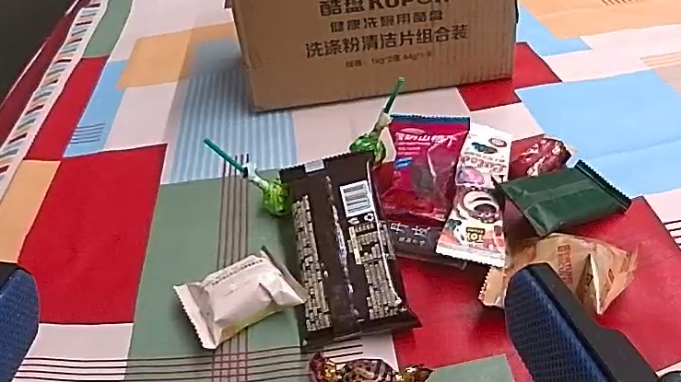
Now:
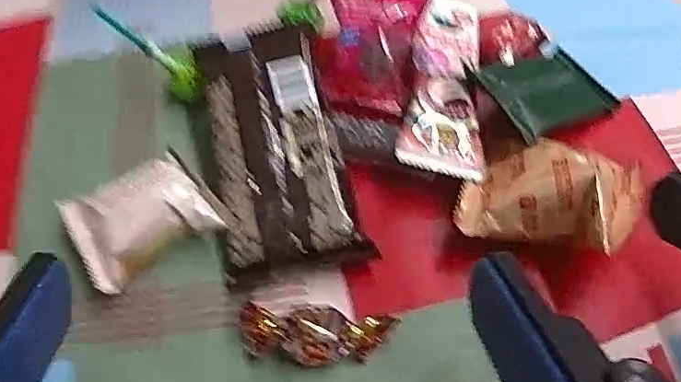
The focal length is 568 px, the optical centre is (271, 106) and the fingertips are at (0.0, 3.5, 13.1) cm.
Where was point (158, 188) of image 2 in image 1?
[253, 274]
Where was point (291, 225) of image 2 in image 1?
[353, 302]
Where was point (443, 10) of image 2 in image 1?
[481, 138]
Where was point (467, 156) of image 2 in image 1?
[493, 249]
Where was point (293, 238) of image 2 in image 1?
[354, 312]
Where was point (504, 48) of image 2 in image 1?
[531, 164]
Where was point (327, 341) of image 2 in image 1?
out of view
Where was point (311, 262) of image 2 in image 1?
[367, 329]
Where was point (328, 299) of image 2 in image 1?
[379, 354]
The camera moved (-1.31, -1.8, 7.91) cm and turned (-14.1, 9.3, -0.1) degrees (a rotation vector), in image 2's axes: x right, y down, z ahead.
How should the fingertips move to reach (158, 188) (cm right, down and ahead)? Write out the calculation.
Same point in image 1: (253, 274)
Lens distortion: too large to triangulate
Depth by eye ~ 22.8 cm
Right of the camera = (x - centre x) * depth / focal length = (158 - 271) * 22.8 / 568 = -4.5 cm
Down from the camera = (y - centre y) * depth / focal length = (188 - 106) * 22.8 / 568 = 3.3 cm
Offset = (right, down, depth) - fingertips = (-4.5, 3.3, 22.8) - (0.0, 3.5, 13.1) = (-4.5, -0.2, 9.7) cm
Would closing now pinch that exact spot? no
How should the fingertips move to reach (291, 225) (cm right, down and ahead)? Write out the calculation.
Same point in image 1: (353, 302)
Lens distortion: too large to triangulate
Depth by eye ~ 22.4 cm
Right of the camera = (x - centre x) * depth / focal length = (291 - 271) * 22.4 / 568 = 0.8 cm
Down from the camera = (y - centre y) * depth / focal length = (225 - 106) * 22.4 / 568 = 4.7 cm
Offset = (right, down, depth) - fingertips = (0.8, 4.7, 22.4) - (0.0, 3.5, 13.1) = (0.8, 1.2, 9.3) cm
Would closing now pinch that exact spot? no
